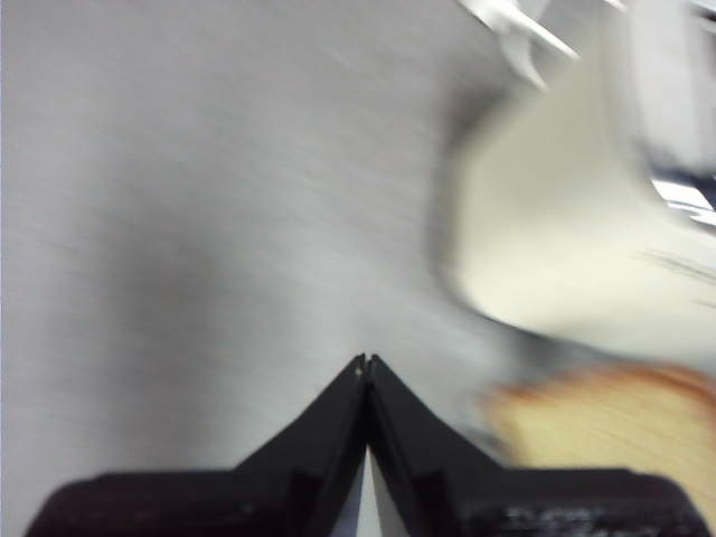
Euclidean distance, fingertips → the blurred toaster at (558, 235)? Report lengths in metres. 0.178
